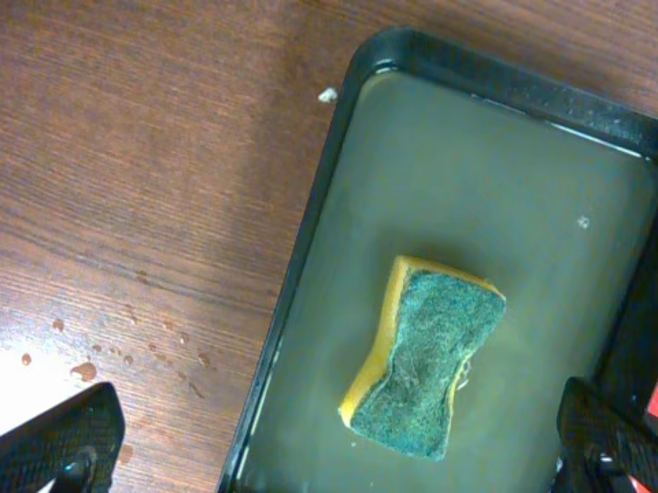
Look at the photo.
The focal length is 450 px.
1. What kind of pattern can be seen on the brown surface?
Streaky wood grain
2. The sponge @ (x=432, y=359) to pixel (x=381, y=82), how far (inches)? A rough figure will do.
6 inches.
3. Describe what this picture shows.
A yellow and green sponge sits in a dark tray of cloudy liquid on a brown wooden surface, with black gripper fingers at the lower edges of the view.
4. Is pixel (x=165, y=408) nearer to the camera than pixel (x=102, y=469), or the other way round?
Pixel (x=102, y=469).
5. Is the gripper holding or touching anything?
No, the gripper doesn't appear to be holding or touching anything.
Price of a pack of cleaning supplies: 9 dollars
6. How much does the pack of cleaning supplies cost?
9 dollars
